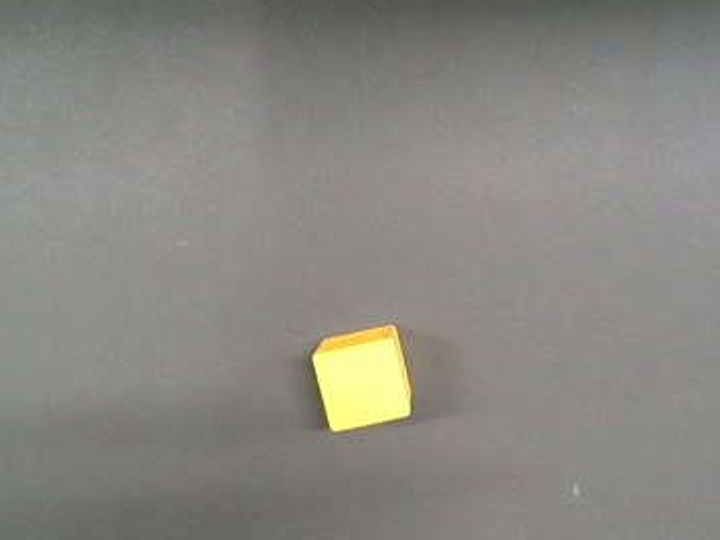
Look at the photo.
The camera is separated from point <445, 174> by 20.0 inches.
Measured in 3D, the distance from point <148, 334> to point <591, 120> is 12.6 inches.
The range from the camera to point <443, 183> is 20.0 inches.
In camera coordinates, point <148, 334> has a depth of 20.9 inches.
Point <243, 239> lies at roughly 20.5 inches from the camera.
The distance from the camera to point <166, 381> is 20.9 inches.
Point <591, 120> has a depth from the camera of 19.6 inches.
